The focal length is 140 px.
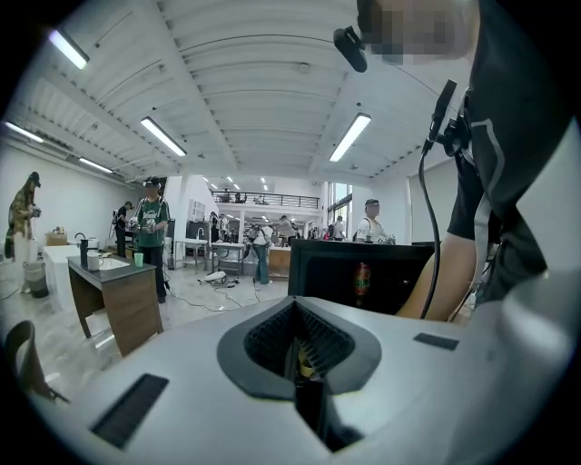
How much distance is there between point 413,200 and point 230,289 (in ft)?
13.125

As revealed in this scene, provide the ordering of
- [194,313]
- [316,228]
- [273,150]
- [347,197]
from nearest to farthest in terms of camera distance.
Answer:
[194,313] < [273,150] < [347,197] < [316,228]

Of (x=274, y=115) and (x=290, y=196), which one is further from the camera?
(x=290, y=196)

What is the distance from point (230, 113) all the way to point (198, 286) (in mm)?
2931

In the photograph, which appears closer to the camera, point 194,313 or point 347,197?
point 194,313

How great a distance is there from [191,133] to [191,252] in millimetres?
2853

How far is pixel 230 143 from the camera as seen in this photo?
2343mm

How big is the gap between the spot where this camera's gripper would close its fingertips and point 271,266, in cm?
293.4

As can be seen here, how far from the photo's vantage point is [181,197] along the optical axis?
9.642ft

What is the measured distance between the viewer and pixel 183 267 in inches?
114.44

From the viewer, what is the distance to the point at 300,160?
295.4cm

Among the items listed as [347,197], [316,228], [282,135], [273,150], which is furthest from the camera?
[316,228]

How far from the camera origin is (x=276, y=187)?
4.338 meters

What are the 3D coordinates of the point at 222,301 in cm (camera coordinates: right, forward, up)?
(-100.8, 177.2, -105.4)

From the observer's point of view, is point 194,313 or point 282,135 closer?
point 194,313

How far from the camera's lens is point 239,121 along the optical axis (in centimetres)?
178.4

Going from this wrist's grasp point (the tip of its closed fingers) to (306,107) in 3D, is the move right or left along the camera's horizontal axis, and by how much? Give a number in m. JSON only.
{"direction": "right", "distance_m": 0.203}

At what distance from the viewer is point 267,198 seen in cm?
436.1

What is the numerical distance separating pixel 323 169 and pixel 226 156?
2.313 meters

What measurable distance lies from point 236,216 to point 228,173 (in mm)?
1723

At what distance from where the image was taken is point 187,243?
2.861m

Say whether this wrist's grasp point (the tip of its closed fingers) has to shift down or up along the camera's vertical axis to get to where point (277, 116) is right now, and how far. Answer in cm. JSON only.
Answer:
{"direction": "up", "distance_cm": 178.2}

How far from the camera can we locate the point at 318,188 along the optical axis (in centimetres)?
431.9

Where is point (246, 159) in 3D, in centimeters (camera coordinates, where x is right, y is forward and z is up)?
(-107.5, 299.9, 172.3)

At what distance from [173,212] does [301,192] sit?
3.951 metres

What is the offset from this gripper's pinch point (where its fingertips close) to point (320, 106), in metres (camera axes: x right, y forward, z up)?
(0.398, 1.360, 1.750)

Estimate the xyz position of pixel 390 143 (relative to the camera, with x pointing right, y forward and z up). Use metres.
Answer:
(1.797, 1.899, 1.587)
